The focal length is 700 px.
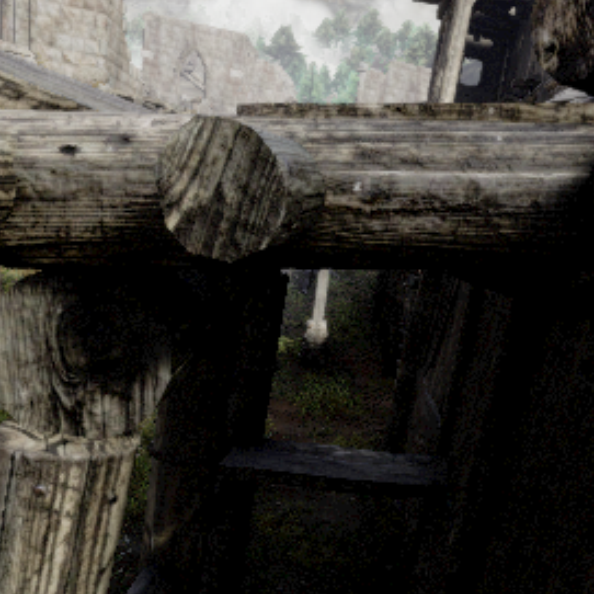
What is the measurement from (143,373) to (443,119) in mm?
1226

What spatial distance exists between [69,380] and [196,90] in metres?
61.6

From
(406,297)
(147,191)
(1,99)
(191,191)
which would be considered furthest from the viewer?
(406,297)

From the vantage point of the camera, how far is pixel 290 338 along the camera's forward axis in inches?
860

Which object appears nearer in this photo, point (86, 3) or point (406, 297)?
point (406, 297)

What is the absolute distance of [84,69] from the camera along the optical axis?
26.2m

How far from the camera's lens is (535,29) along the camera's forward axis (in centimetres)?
226

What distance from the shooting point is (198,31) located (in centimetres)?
4952

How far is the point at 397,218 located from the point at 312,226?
9.5 inches

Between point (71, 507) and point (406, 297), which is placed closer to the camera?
point (71, 507)

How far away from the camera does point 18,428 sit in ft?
8.07

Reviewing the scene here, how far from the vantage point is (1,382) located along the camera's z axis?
2.44 m

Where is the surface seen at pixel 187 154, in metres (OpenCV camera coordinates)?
(-0.22, -0.30, 1.75)

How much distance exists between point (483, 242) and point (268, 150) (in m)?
0.70

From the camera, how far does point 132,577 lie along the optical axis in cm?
874

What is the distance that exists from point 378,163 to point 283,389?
16.0m

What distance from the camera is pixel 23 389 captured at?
2443mm

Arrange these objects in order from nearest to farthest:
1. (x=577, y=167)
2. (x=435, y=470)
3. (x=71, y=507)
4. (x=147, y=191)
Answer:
1. (x=577, y=167)
2. (x=147, y=191)
3. (x=71, y=507)
4. (x=435, y=470)

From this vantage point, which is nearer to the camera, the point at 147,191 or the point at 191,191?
the point at 191,191

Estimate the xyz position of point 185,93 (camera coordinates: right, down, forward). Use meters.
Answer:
(-7.73, -14.94, 61.74)

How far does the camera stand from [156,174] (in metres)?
1.77

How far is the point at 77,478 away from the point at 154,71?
50.3 meters

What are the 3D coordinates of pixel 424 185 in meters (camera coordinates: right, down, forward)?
(0.37, -0.30, 2.03)
